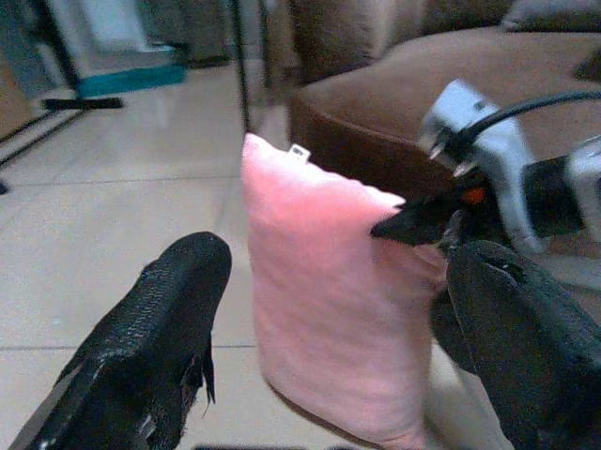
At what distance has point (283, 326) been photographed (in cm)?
51.2

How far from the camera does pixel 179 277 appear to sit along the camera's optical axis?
0.233 ft

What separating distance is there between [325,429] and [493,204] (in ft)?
1.335

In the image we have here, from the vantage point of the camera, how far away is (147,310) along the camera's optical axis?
0.064 metres

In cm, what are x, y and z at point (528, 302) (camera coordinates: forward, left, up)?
(7.0, -4.1, -1.4)

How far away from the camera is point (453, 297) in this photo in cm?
10.1

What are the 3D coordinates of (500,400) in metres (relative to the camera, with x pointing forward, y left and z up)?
(0.078, -0.039, -0.036)

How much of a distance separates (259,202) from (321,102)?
18.1 centimetres

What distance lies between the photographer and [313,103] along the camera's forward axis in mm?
548

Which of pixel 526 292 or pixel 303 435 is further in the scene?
pixel 303 435

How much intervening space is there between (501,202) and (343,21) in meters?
0.383

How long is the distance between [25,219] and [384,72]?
918mm

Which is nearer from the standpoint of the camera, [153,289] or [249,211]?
[153,289]

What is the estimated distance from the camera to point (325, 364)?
19.15 inches

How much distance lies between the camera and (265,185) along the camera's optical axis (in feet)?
1.470

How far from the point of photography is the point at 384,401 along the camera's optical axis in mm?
461

